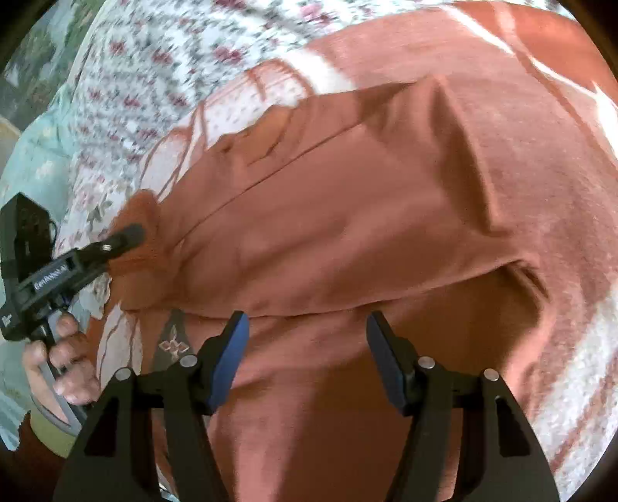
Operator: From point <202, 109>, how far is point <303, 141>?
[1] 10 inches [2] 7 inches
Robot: 1
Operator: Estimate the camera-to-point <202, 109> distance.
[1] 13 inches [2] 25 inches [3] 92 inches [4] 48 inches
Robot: 1
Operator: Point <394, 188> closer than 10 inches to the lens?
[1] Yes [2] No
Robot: 1
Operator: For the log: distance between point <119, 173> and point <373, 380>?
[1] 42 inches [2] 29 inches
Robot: 2
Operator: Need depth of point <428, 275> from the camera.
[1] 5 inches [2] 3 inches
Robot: 1
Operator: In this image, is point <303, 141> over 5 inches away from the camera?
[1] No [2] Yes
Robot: 2
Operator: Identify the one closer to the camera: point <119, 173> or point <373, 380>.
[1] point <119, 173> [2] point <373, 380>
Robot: 2
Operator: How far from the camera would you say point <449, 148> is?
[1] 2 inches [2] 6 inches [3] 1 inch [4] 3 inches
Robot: 2
